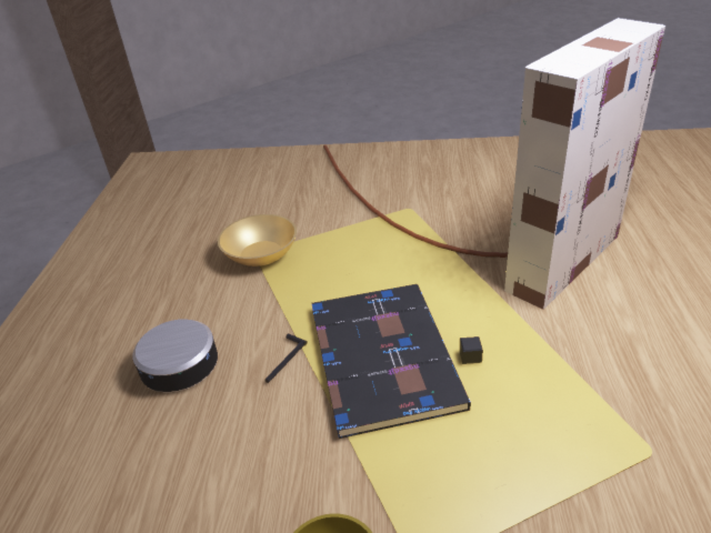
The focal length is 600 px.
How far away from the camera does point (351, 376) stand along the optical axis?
0.628m

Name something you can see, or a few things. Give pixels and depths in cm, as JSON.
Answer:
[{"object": "book", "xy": [386, 361], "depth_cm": 64.2}, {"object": "cube", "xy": [471, 350], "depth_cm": 63.4}, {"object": "bowl", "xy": [258, 239], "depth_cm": 86.1}]

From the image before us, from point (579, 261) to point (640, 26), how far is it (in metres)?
0.274

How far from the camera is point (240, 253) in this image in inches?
33.01

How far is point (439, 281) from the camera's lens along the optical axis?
763 mm

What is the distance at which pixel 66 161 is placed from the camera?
264.8 cm

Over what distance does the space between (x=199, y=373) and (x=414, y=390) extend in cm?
23.0

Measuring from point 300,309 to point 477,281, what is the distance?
22.4cm

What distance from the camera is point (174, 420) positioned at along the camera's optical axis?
0.620 metres

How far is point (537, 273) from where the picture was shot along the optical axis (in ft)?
2.254

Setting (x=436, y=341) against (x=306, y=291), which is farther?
(x=306, y=291)

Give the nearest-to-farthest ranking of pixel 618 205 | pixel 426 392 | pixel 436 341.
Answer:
pixel 426 392, pixel 436 341, pixel 618 205

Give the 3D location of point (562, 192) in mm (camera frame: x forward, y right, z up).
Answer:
(615, 214, 76)

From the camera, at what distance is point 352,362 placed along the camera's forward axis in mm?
644

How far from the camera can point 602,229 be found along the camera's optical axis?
29.64 inches

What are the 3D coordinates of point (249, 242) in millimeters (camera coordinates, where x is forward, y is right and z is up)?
(856, -149, 33)

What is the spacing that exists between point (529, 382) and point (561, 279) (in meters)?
0.155

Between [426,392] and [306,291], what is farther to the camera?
[306,291]
